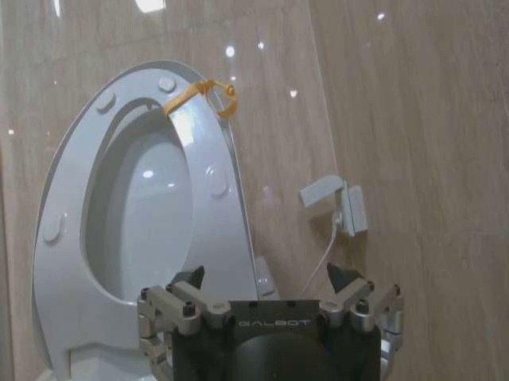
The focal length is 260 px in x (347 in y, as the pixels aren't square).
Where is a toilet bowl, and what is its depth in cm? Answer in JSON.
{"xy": [141, 204], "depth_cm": 53.3}
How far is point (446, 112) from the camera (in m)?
0.36
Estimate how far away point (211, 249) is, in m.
0.42
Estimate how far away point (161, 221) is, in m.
0.52
